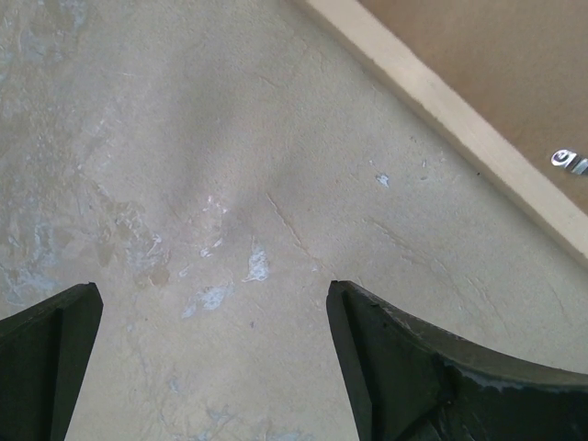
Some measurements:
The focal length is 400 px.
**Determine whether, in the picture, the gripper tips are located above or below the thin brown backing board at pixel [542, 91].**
Below.

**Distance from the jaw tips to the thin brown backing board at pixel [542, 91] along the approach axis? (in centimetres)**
9.6cm.

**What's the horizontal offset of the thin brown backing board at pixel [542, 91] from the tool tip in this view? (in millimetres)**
Right by 159mm.

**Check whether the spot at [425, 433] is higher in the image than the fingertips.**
No.

